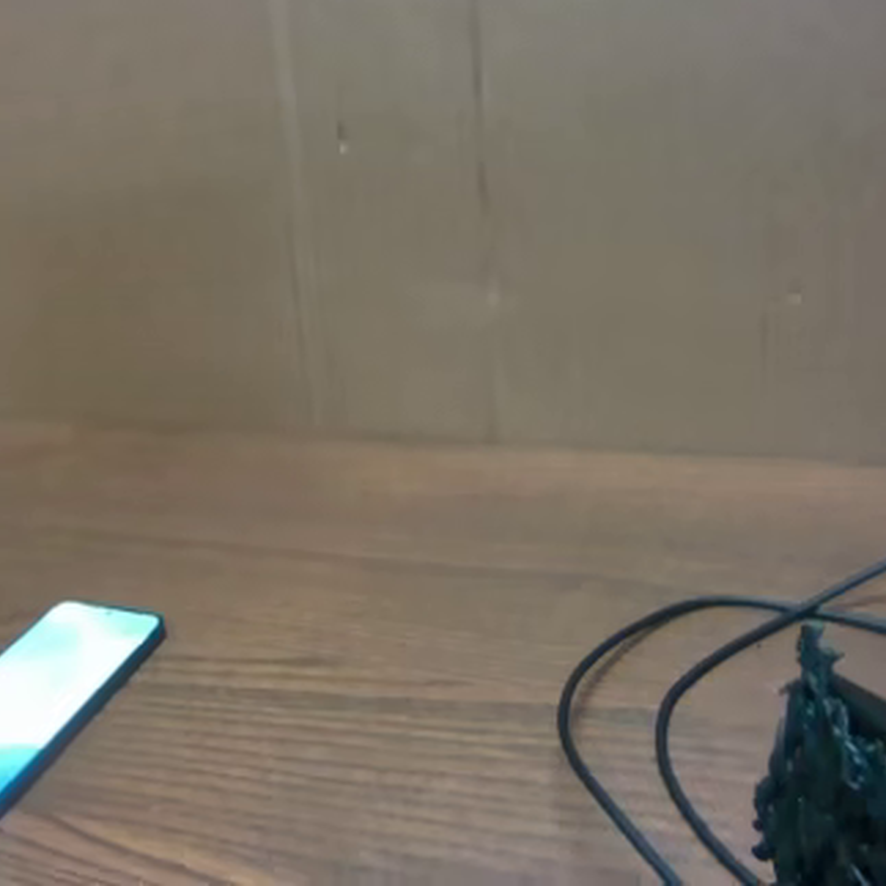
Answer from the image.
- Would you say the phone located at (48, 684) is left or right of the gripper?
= left
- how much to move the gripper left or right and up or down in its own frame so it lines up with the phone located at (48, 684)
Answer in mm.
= 156 left and 250 down
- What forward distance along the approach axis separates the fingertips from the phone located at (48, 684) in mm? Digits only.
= 272
